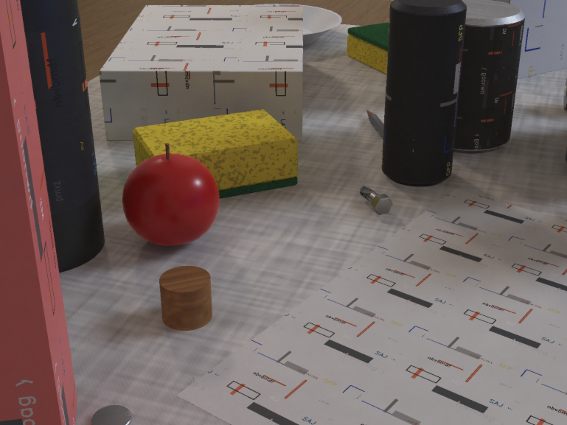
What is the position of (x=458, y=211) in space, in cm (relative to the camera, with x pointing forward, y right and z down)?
(59.6, 12.3, -0.1)

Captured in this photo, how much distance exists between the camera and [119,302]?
19.50 inches

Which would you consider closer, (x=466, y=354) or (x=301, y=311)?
(x=466, y=354)

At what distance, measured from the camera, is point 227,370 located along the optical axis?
0.437m

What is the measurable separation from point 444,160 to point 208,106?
20.2cm

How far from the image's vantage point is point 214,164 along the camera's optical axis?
0.603m

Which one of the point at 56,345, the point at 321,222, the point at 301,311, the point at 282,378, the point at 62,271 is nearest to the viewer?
the point at 56,345

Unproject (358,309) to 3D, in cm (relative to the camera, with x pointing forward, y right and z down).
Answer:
(48.7, 4.3, 5.6)

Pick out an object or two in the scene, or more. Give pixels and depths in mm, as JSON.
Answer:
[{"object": "sponge", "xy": [228, 149], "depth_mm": 604}, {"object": "box", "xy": [205, 66], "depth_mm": 699}, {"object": "coin", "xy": [111, 418], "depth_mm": 402}, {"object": "cylinder", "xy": [186, 297], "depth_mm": 460}]

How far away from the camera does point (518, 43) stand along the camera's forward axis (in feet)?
2.164

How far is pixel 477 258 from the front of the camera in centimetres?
53.8

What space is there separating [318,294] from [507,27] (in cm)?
27.9

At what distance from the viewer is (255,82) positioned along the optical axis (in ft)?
2.269

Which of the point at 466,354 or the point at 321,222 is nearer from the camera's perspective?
the point at 466,354

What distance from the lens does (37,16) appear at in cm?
45.7

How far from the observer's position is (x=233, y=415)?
0.406 meters

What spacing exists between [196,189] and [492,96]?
0.880 feet

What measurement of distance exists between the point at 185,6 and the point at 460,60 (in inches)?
15.01
